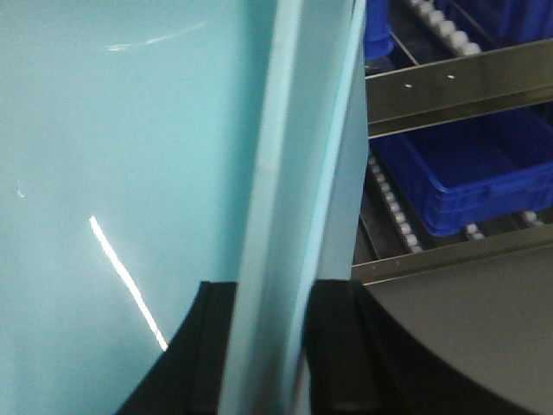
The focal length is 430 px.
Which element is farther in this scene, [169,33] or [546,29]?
[546,29]

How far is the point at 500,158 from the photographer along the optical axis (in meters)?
0.978

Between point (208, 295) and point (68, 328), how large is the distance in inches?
5.67

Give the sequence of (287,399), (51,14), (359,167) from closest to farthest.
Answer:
1. (287,399)
2. (51,14)
3. (359,167)

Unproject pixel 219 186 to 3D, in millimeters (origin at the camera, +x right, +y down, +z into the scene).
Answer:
(-28, -4, 206)

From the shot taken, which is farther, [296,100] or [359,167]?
[359,167]

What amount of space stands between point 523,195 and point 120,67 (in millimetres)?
924

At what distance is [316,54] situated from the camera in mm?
113

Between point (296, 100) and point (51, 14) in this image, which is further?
point (51, 14)

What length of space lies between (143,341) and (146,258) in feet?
0.129

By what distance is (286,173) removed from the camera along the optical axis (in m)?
0.098

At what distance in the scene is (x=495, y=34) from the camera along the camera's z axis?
52.4 cm

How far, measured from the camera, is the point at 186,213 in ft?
0.677

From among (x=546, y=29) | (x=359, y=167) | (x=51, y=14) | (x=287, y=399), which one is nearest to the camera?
(x=287, y=399)

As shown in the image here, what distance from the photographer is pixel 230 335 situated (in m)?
0.086

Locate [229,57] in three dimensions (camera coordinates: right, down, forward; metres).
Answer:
(-0.022, -0.063, 0.198)

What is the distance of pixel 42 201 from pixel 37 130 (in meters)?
0.034

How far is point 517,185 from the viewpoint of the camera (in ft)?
2.890

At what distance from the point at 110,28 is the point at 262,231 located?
15.1cm

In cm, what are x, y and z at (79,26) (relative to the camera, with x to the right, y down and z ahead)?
(-8.9, -7.6, 19.4)

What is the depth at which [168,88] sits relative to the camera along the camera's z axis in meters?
0.201

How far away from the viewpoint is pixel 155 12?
0.192 metres

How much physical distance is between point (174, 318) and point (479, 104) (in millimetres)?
492
